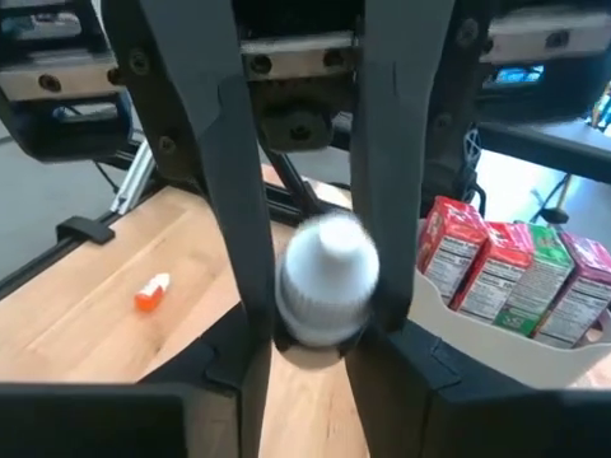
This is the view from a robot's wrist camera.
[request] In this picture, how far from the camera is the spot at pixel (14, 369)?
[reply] 0.293 m
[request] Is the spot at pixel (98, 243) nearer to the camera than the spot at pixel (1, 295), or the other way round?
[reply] the spot at pixel (1, 295)
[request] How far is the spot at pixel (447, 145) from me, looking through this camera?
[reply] 0.122 m
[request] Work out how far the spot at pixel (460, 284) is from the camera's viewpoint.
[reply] 0.422 m
